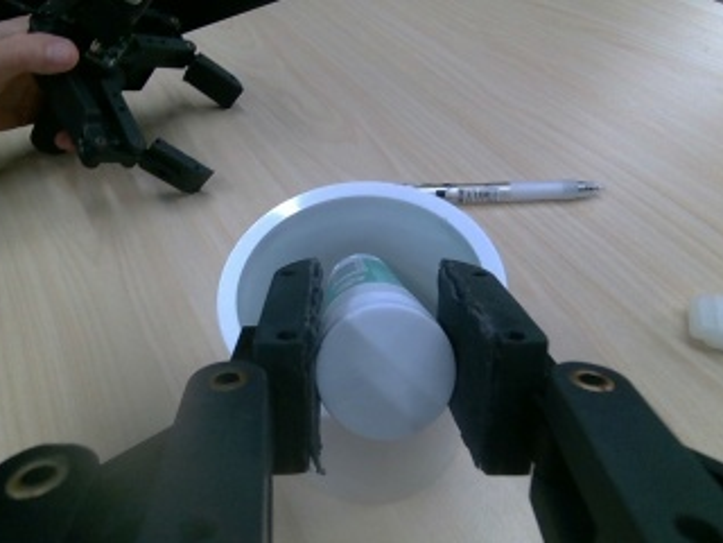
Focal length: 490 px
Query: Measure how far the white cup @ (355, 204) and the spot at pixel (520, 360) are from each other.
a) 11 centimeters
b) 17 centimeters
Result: a
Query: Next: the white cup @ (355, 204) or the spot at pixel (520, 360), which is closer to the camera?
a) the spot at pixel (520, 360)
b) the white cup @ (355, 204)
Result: a
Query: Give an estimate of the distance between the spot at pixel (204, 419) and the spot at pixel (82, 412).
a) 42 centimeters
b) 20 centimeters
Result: b
